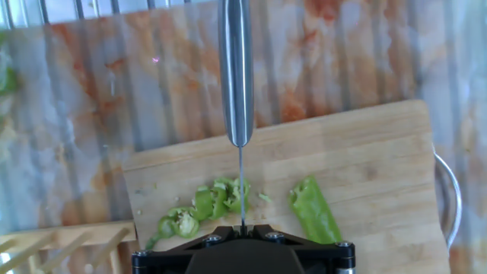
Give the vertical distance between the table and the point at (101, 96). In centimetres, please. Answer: About 0.0 cm.
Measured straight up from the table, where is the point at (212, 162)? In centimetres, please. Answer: About 1.6 cm.
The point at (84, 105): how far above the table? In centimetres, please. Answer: About 0.0 cm.
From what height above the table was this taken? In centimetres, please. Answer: About 39.1 cm.
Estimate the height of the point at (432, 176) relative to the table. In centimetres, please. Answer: About 1.6 cm.
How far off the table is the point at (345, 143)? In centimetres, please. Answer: About 1.6 cm.
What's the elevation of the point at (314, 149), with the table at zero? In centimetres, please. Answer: About 1.6 cm.
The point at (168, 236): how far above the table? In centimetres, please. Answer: About 2.9 cm.
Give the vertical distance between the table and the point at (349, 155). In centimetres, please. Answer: About 1.6 cm.
